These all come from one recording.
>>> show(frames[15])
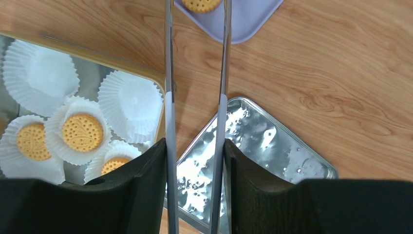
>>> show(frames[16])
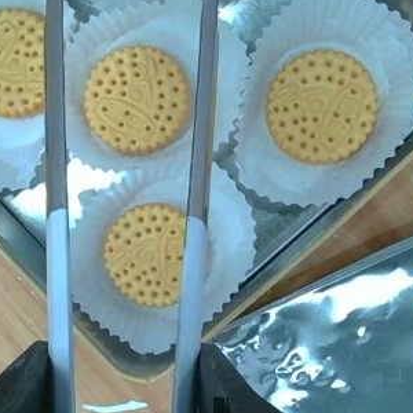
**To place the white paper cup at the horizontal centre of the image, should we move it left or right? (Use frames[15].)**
right

